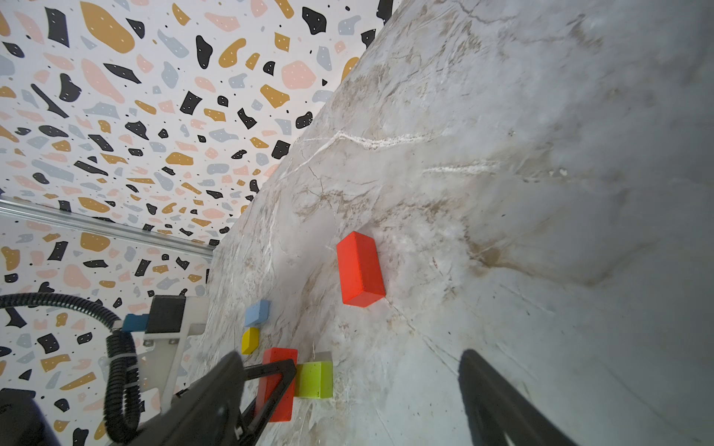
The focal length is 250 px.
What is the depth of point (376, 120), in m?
0.326
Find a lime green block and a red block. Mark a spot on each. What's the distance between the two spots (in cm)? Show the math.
Lime green block: at (313, 378), depth ≈ 25.3 cm
Red block: at (360, 273), depth ≈ 22.3 cm
Offset in the image plane ≈ 11.5 cm
Depth offset = 25.3 - 22.3 = 3.0 cm
Straight-line distance = sqrt(offset in the image plane^2 + depth offset^2) = sqrt(11.5^2 + 3.0^2) = 11.9 cm
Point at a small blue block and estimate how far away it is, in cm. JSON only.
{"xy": [256, 313], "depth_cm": 40.7}
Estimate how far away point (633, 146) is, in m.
0.132
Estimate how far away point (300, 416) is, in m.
0.275
